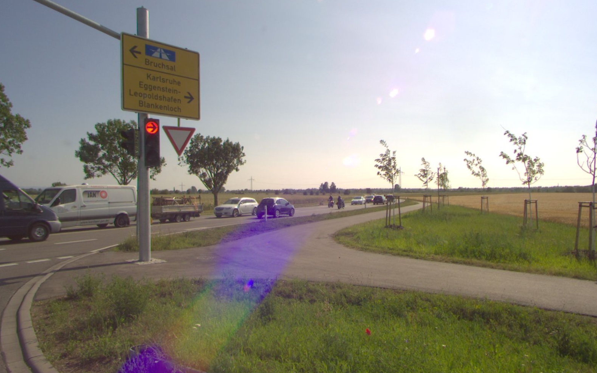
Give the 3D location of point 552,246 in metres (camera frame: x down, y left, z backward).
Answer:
(2.21, -9.69, -14.22)

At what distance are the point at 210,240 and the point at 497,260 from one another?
9.74 meters

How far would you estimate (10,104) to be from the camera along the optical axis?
1110 inches

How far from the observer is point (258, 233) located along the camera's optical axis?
17.7 metres

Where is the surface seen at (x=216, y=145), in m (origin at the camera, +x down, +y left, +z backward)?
(-5.02, 10.50, -47.78)

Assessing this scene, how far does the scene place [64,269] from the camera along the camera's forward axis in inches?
304

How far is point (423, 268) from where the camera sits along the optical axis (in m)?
9.35

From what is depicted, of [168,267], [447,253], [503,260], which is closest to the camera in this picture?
[168,267]

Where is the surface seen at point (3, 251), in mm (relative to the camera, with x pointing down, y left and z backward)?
(1838, 8660, -10844)

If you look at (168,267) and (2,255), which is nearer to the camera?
(168,267)

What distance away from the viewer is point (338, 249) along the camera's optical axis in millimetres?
12813

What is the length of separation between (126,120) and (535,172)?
35283mm

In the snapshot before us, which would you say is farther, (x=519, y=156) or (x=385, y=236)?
(x=519, y=156)

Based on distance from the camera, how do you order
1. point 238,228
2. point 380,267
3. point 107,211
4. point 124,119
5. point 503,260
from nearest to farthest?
point 380,267, point 503,260, point 238,228, point 107,211, point 124,119

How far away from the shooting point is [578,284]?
811 cm

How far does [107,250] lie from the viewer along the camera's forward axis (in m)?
10.9

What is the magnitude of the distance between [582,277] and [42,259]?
519 inches

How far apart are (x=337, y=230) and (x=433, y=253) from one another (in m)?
8.34

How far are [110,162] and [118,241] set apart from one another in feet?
99.6

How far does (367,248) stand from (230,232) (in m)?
6.88

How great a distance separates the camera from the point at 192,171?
5111 cm

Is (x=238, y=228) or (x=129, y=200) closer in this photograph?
(x=238, y=228)

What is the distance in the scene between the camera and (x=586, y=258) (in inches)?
463
